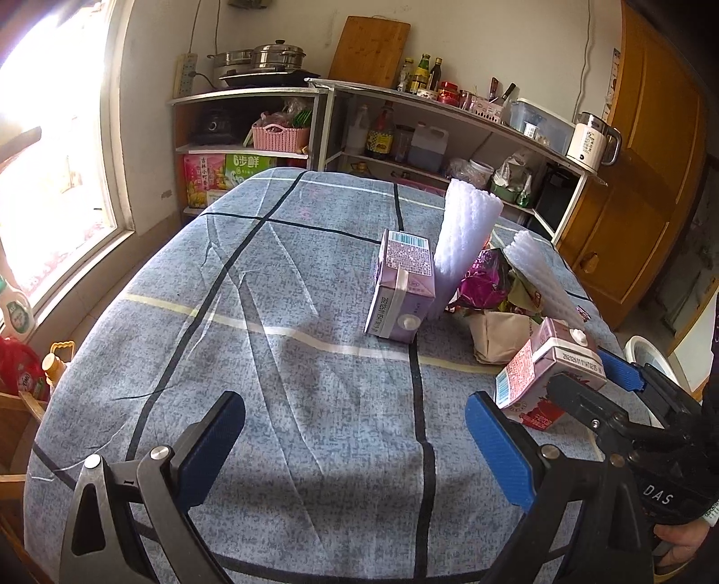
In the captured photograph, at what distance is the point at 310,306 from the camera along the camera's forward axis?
0.212 meters

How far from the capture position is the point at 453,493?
0.121 m

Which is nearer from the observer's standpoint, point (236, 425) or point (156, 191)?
point (236, 425)

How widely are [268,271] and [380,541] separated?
0.707 feet

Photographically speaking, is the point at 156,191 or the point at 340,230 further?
the point at 156,191

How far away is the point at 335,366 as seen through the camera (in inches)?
7.14

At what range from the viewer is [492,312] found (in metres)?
0.184

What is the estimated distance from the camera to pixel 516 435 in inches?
2.90

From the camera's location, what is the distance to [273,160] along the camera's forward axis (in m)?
0.980

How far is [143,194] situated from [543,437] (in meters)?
1.433

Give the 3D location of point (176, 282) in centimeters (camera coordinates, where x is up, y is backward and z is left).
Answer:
(2.7, -20.1, 15.5)

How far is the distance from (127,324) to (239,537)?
0.564 ft

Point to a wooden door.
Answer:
(647, 180)

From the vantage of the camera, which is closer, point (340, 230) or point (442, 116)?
point (340, 230)

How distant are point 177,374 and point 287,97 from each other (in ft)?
3.706

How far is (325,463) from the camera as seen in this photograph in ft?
0.398

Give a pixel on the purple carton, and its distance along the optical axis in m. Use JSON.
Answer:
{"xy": [402, 288], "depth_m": 0.168}

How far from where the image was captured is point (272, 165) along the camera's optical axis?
101.1cm

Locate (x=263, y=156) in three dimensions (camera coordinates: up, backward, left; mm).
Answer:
(656, -965, 387)
